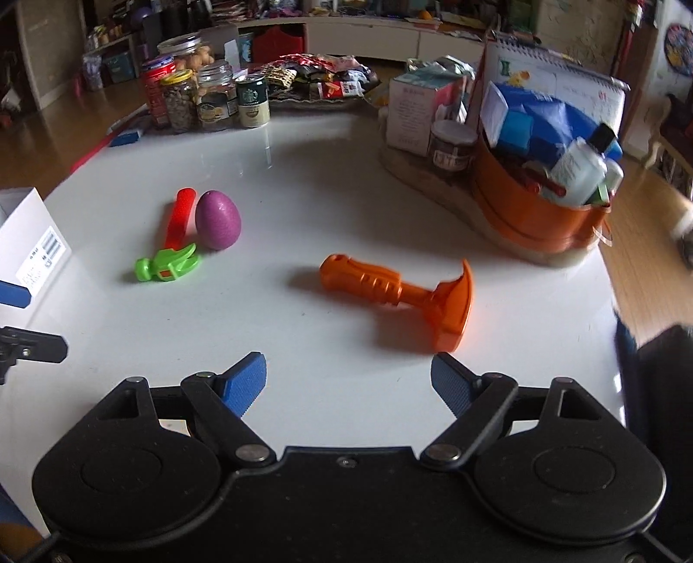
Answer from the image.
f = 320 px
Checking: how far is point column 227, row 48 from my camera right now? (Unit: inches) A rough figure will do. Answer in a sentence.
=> Point column 227, row 48 has a depth from the camera of 23 in.
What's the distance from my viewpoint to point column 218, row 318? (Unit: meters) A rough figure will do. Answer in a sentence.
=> Point column 218, row 318 appears at a camera distance of 0.28 m.
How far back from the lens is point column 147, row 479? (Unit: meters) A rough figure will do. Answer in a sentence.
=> Point column 147, row 479 has a depth from the camera of 0.04 m.
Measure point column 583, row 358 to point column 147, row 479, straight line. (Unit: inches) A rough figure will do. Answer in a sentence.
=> The distance separating point column 583, row 358 and point column 147, row 479 is roughly 14 in.
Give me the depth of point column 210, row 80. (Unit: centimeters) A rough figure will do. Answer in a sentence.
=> The depth of point column 210, row 80 is 45 cm.
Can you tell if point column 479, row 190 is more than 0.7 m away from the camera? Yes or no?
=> No.
